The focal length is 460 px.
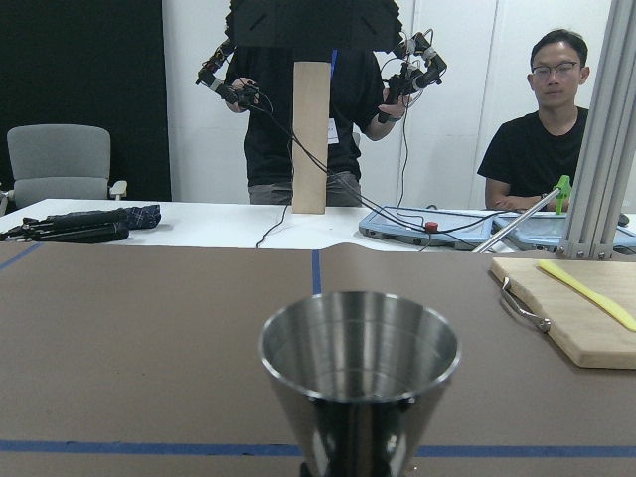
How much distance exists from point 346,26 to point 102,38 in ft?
5.12

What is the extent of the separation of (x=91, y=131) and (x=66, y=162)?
193mm

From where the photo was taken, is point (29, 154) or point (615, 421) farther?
point (29, 154)

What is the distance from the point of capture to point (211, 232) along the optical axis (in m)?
1.10

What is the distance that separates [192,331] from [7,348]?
0.16m

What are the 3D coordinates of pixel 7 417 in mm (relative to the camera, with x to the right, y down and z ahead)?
(-221, 126, 326)

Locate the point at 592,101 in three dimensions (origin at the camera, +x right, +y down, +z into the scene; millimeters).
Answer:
(369, -187, 619)

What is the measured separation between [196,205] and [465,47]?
1787mm

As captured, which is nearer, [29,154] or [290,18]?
[290,18]

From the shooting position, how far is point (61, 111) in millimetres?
2248

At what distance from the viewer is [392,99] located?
134.9 cm

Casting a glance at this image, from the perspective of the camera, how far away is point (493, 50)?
2.41 metres

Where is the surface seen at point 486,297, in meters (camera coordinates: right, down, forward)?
(0.197, 0.066, 0.543)

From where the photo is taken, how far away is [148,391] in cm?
36.1

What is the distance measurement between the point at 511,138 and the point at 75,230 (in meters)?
1.54

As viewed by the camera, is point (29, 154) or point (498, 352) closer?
point (498, 352)

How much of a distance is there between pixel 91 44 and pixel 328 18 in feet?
5.12

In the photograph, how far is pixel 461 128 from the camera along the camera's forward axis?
8.265 ft

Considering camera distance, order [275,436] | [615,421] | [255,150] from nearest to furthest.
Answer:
1. [275,436]
2. [615,421]
3. [255,150]

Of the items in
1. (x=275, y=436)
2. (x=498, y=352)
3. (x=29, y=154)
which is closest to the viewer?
(x=275, y=436)

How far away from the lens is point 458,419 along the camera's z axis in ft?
1.12

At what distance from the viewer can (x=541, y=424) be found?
33.6 centimetres

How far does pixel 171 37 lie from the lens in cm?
228.9
